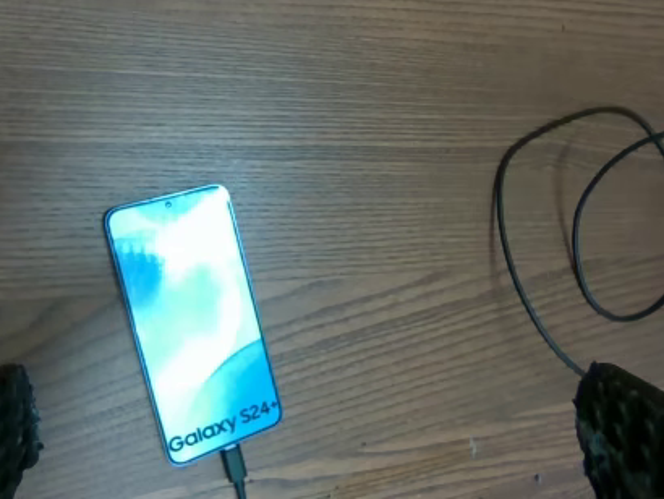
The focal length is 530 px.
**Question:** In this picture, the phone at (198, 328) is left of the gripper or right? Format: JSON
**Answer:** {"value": "left"}

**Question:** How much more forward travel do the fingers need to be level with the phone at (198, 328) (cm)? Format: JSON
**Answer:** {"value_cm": 18.3}

